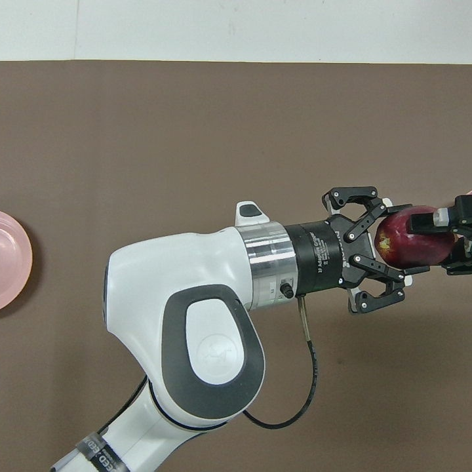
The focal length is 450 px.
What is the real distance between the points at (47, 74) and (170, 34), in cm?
26.7
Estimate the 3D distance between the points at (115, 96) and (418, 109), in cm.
62.5
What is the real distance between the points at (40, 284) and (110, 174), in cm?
24.9
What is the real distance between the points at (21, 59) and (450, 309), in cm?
99.8
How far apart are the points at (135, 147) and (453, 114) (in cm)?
65.1
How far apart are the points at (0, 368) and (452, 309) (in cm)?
85.2
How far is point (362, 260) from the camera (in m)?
0.489
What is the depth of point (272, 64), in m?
0.932
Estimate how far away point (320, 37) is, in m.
0.943
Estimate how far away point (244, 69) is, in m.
0.929
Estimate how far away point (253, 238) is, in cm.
43.6
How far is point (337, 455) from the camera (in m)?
0.825
